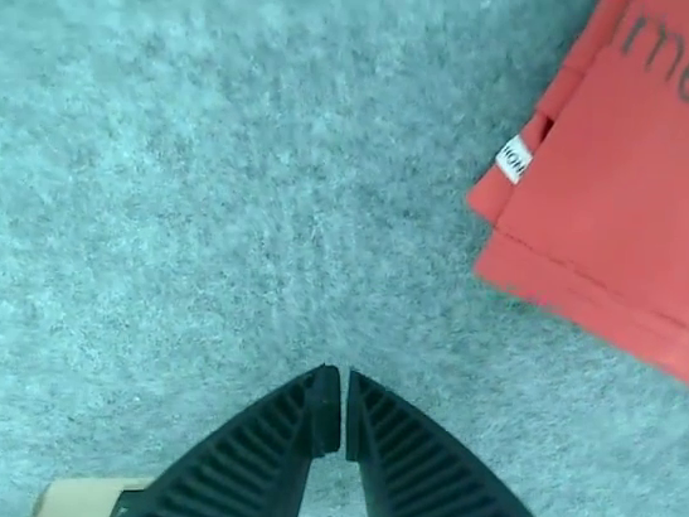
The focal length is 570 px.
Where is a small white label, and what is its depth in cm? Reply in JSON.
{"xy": [515, 158], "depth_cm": 19.6}
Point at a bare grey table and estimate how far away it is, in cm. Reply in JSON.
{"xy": [153, 177], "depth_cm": 21.4}
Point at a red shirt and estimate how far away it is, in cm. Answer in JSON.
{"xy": [668, 202], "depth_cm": 19.3}
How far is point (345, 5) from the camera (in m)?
0.193
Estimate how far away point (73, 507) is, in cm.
27.0
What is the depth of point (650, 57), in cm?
17.6
